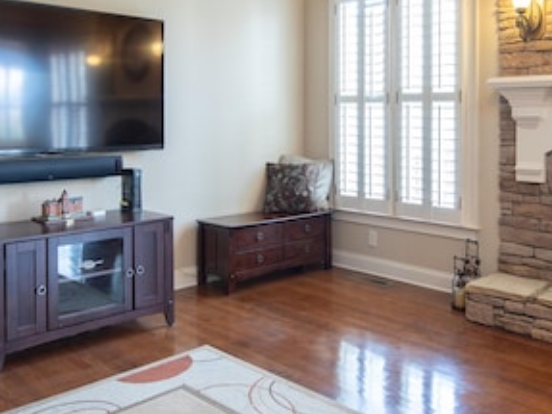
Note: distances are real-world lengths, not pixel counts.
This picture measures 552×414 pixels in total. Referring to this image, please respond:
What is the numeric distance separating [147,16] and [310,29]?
164 centimetres

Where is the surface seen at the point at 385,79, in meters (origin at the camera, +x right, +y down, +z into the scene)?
(0.90, -1.03, 5.00)

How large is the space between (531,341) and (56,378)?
2681mm

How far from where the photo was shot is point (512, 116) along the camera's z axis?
13.5 ft

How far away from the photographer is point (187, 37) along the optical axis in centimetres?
482

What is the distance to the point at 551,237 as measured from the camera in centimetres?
399

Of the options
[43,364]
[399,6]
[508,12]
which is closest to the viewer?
[43,364]

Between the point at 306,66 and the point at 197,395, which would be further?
the point at 306,66

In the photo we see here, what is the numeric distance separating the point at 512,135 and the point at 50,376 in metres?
3.21

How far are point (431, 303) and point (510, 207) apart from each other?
2.94ft

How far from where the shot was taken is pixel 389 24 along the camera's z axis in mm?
4936

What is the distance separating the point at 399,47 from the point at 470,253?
171 cm

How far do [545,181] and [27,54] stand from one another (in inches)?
132

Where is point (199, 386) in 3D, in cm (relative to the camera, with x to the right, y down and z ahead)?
(-37, 88, 313)

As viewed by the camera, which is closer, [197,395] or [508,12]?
[197,395]

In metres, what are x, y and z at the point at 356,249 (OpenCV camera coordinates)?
(0.72, 0.37, 5.41)

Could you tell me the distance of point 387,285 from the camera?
493 centimetres

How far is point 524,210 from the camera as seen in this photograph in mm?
4135

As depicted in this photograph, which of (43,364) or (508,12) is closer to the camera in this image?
(43,364)

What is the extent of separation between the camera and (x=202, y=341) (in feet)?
12.5

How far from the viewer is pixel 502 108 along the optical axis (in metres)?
4.23

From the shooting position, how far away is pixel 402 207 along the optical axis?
4.98m

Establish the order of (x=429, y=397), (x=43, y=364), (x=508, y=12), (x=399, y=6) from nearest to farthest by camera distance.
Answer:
(x=429, y=397) → (x=43, y=364) → (x=508, y=12) → (x=399, y=6)
